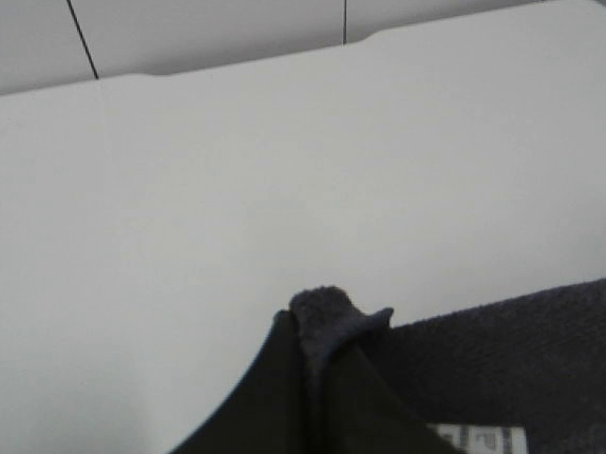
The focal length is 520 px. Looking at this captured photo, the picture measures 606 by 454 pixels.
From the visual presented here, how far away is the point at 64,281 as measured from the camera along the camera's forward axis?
518 millimetres

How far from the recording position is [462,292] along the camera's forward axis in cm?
48.9

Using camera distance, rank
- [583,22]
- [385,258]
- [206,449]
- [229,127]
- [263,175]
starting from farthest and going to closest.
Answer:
[583,22] > [229,127] > [263,175] > [385,258] > [206,449]

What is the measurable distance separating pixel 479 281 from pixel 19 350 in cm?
42.1

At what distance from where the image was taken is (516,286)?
1.611 feet

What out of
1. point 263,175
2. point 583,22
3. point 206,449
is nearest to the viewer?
point 206,449

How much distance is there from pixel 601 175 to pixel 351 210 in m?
0.289

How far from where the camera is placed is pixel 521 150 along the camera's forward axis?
2.075 ft

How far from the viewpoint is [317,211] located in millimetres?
572

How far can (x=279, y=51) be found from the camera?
0.866 meters

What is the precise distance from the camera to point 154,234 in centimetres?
55.7

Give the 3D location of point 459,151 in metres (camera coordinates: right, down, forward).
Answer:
(0.192, -0.092, 0.635)

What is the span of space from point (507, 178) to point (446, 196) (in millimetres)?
79

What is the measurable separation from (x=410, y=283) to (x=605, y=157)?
0.312 m

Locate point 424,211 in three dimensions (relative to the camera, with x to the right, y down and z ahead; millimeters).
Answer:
(132, -17, 565)

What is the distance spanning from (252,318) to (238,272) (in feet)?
0.186

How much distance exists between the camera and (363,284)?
0.499 m

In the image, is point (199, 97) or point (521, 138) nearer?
point (521, 138)

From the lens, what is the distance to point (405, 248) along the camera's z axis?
0.529 metres

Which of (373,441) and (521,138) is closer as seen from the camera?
(373,441)

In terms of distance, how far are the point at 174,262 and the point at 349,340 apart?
1.472ft

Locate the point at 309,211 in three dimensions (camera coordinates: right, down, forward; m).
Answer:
(0.008, -0.017, 0.572)

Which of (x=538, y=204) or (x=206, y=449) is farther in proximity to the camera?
(x=538, y=204)
